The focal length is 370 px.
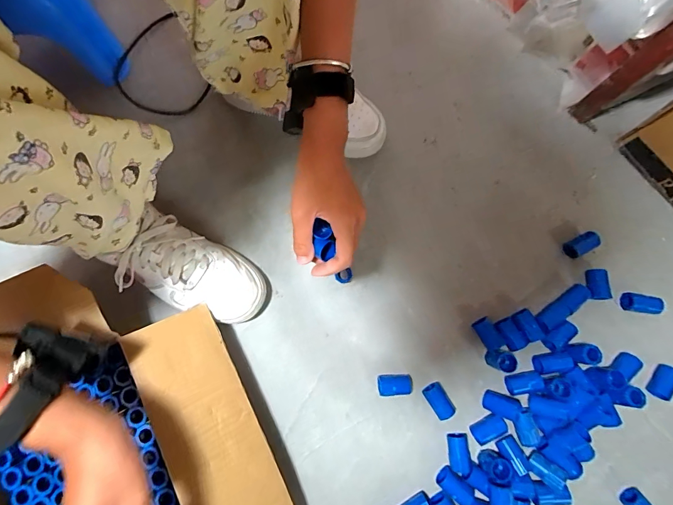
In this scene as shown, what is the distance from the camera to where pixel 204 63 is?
15.95 inches

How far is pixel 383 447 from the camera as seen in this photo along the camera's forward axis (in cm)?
47.0

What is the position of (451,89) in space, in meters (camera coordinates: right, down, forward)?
(0.170, -0.248, 0.560)

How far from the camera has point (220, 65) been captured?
1.368 feet

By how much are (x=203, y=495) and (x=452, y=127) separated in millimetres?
560

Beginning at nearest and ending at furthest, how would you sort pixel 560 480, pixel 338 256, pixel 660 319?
pixel 338 256, pixel 560 480, pixel 660 319

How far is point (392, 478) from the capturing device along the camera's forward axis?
463 mm

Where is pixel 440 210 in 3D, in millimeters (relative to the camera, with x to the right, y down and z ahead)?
(145, -62, 534)

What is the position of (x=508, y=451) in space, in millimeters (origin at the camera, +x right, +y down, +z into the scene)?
(200, 234, 462)

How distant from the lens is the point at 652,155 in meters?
0.541

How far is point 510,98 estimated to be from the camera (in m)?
0.565

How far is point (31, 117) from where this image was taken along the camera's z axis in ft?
0.622

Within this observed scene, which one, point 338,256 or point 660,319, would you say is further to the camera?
point 660,319

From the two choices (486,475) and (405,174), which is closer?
(486,475)

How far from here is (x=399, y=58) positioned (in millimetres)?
591

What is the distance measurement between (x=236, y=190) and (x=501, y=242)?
38.1 cm

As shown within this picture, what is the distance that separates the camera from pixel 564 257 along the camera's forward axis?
52.8 centimetres

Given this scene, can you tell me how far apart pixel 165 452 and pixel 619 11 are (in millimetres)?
678

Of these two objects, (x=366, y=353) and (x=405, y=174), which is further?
(x=405, y=174)

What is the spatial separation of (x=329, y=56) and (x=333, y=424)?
16.56 inches

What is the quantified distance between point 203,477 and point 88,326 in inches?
7.84

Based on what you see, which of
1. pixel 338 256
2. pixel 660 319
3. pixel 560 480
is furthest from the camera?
pixel 660 319

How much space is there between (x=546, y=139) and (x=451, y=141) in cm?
14.2
